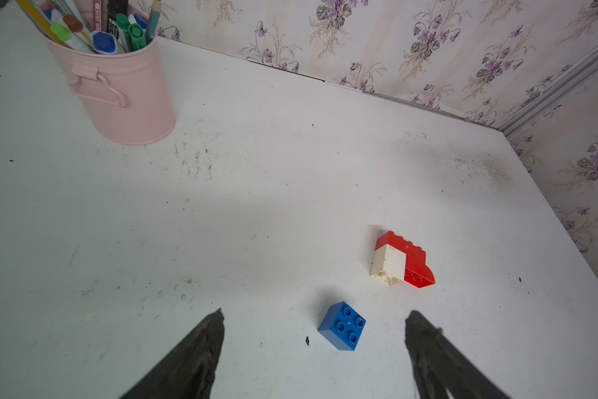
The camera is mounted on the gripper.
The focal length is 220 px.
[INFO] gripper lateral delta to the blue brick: Right: 2.8 cm
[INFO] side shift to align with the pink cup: Left: 20.1 cm
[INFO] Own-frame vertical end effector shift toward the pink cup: Up
